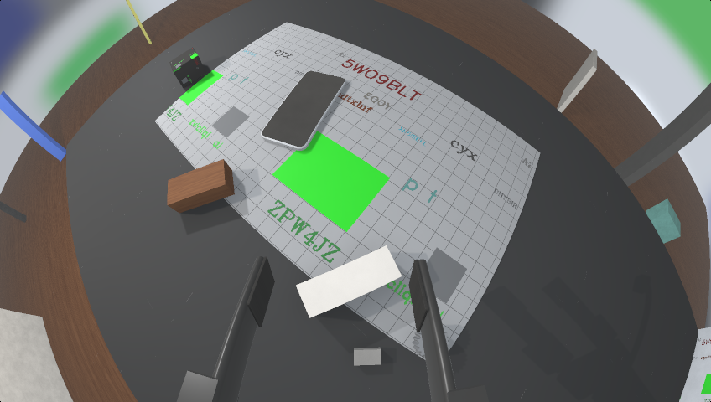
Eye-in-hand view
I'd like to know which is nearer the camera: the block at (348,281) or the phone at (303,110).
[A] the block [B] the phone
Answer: [A]
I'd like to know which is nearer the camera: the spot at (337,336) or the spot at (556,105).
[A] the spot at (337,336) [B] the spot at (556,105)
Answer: [A]
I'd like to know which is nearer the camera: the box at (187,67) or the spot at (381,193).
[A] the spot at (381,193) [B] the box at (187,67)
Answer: [A]
